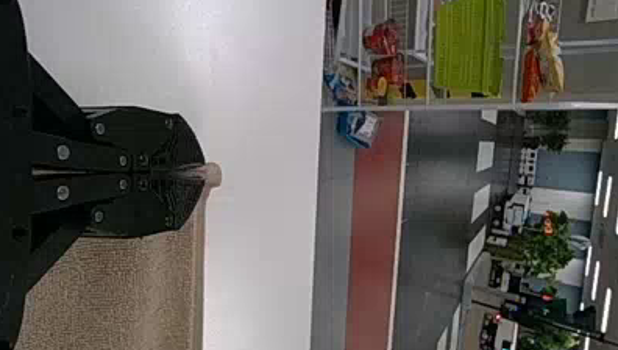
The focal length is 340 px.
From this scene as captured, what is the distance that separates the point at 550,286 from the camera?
7711 millimetres

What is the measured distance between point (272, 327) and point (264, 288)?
1.98 inches

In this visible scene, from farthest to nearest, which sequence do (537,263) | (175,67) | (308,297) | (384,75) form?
(537,263)
(384,75)
(308,297)
(175,67)

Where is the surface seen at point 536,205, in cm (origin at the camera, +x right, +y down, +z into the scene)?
(727.2, 97.4, 1060.3)

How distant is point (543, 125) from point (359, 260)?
38.616 feet

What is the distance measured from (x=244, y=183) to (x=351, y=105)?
1259mm

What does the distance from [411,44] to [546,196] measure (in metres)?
11.574

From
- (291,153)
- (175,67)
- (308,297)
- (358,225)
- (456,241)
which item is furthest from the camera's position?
(456,241)

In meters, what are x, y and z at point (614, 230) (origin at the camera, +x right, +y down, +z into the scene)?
(7.541, 1.370, 8.133)

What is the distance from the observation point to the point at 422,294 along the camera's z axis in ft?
12.631

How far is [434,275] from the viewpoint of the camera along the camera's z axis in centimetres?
424.2

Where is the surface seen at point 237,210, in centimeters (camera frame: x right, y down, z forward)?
(-6.4, 3.1, 30.6)

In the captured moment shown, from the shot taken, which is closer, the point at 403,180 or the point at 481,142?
the point at 403,180

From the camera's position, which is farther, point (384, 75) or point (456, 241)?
point (456, 241)

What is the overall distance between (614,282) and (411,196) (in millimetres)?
7849

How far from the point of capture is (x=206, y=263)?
28.4 centimetres

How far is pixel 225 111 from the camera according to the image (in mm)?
283

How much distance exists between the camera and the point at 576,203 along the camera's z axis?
33.455 ft

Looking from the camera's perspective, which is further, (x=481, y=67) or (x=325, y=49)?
(x=325, y=49)

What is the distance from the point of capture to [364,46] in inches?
51.96

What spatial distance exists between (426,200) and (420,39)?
2.414 meters

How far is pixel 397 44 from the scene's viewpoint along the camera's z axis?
1337 millimetres

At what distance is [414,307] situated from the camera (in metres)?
3.674
